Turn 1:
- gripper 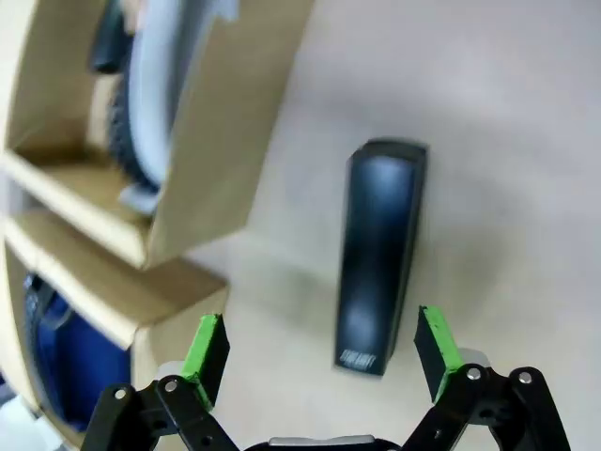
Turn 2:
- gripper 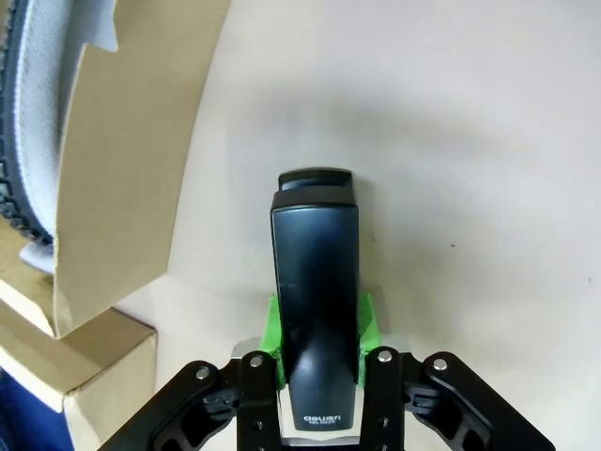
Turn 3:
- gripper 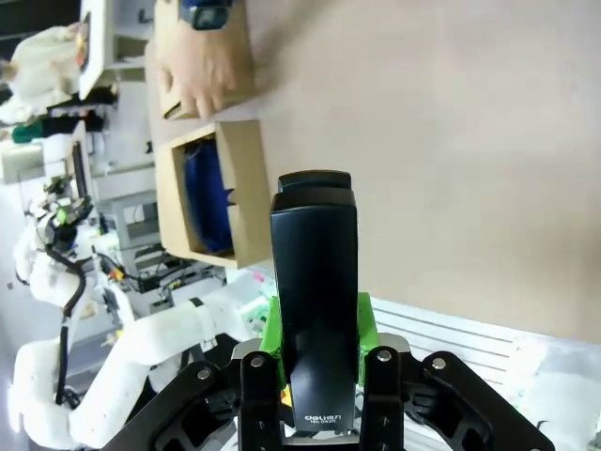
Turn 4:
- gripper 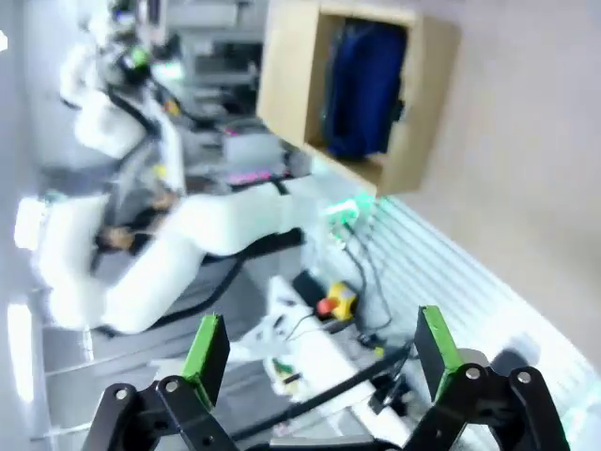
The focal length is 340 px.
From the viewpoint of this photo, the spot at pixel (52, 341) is 262.9 cm away.
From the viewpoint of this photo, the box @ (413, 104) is 36.5 cm away.
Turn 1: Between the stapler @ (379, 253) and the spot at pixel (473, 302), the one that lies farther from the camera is the spot at pixel (473, 302).
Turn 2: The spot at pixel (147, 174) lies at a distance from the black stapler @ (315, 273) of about 8.8 cm.
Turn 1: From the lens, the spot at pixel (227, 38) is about 12.5 cm away.
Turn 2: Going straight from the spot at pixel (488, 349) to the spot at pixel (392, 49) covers 15.9 cm.
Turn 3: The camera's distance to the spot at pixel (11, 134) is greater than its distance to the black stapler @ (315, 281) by 299.6 cm.
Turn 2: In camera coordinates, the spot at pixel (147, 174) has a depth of 13.9 cm.
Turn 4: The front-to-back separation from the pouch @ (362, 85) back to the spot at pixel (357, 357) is 44.2 cm.
